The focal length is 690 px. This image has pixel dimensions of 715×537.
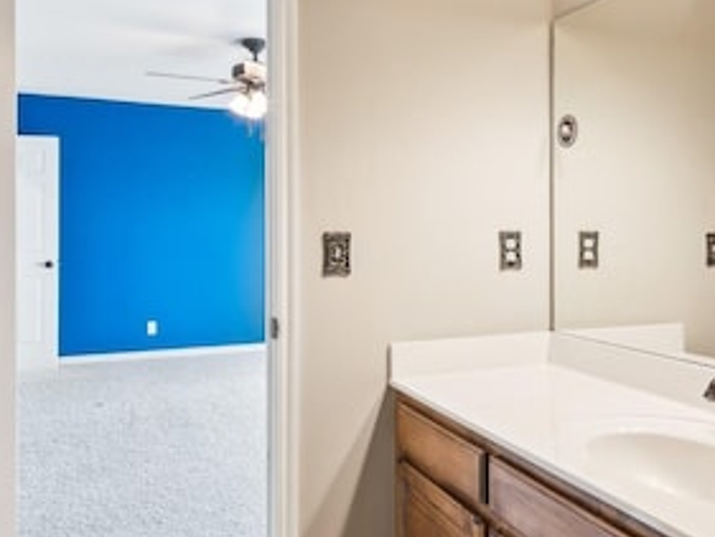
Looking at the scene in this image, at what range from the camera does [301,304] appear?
2006mm

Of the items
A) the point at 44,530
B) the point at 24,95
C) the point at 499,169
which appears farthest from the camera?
the point at 24,95

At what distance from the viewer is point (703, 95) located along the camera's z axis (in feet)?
5.75

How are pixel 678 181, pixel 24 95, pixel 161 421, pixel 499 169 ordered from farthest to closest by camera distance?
pixel 24 95, pixel 161 421, pixel 499 169, pixel 678 181

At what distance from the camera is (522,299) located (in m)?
2.24

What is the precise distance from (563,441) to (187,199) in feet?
19.7

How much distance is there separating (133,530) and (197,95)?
4243 millimetres

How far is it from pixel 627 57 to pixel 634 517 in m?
1.44

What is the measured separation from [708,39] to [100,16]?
3659 millimetres

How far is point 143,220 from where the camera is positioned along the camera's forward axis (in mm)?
6808

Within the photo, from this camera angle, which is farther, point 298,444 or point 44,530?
point 44,530

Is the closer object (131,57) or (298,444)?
(298,444)

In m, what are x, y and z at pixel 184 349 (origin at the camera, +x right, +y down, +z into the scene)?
(-1.66, 0.78, 7.14)

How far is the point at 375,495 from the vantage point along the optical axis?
6.98 ft

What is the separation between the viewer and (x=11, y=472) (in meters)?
1.78

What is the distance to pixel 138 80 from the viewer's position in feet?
19.3

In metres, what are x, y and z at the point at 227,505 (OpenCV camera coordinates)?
(-0.57, 1.08, 3.32)

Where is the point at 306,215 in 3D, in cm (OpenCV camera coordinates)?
(-13, -16, 200)

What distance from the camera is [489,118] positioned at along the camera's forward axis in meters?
2.17

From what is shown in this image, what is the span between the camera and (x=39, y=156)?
6.29m

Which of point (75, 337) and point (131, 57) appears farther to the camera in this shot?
point (75, 337)

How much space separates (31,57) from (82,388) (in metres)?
2.52

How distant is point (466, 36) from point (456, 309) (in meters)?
0.87
